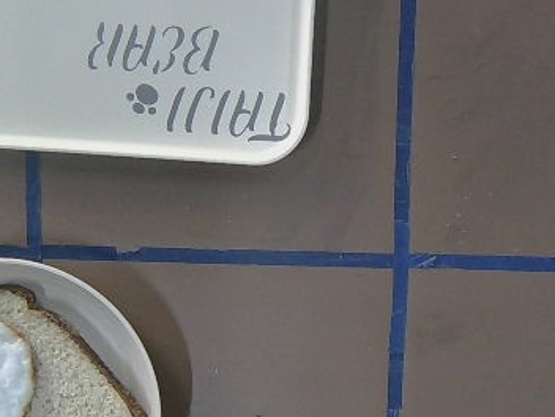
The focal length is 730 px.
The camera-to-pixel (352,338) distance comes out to 19 inches.
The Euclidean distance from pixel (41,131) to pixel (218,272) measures 6 inches.
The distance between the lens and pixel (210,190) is 19 inches.
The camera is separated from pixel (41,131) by 20 inches.
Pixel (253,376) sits 20 inches from the camera.
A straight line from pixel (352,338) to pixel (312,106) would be 6 inches long.
